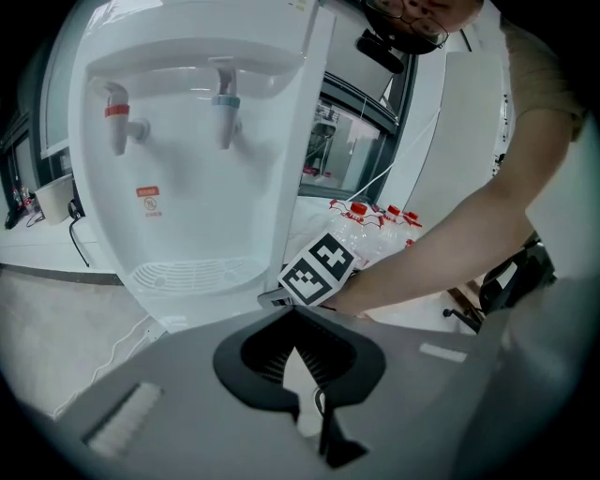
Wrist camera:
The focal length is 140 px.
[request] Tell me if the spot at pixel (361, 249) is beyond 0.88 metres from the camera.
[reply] No.
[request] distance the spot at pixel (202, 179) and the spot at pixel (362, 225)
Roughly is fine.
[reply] 0.52 metres.
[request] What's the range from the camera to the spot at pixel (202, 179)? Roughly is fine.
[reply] 0.15 metres.
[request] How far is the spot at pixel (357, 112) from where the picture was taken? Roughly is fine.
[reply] 0.69 metres.
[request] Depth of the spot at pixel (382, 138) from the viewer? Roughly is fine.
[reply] 0.93 metres.
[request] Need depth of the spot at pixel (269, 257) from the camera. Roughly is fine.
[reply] 0.24 metres.
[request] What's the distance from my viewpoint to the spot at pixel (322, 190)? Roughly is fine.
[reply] 1.02 metres.
